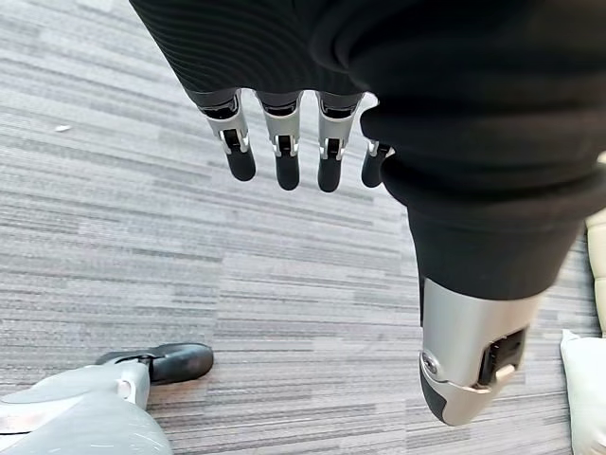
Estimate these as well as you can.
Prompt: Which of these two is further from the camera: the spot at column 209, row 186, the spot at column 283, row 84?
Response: The spot at column 209, row 186

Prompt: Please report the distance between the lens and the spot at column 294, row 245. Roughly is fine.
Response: 672 millimetres

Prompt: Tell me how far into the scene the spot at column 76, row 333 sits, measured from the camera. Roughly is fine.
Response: 494 millimetres

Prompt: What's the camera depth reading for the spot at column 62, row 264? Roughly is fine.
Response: 502 millimetres

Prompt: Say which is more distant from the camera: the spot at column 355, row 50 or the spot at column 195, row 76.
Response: The spot at column 195, row 76

